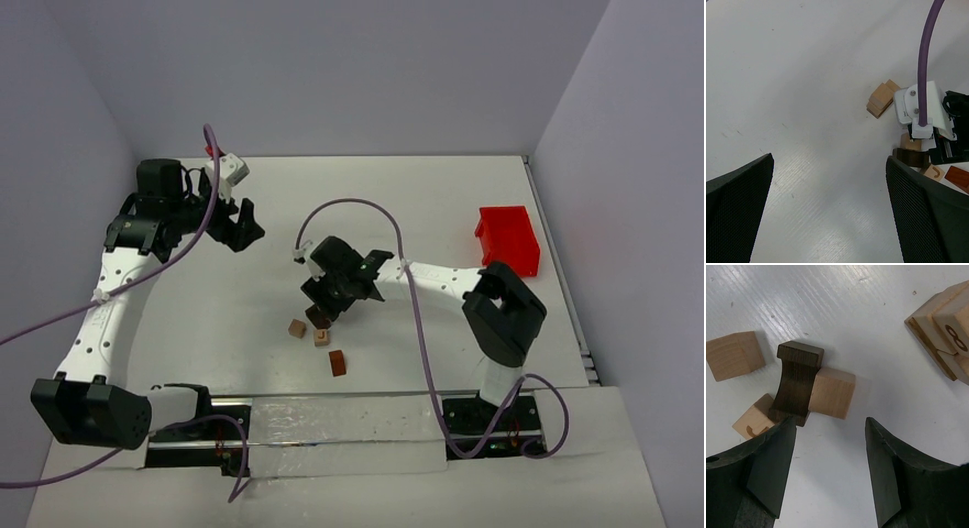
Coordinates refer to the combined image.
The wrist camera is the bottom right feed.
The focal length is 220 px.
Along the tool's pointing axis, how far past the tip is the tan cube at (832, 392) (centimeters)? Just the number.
2.2
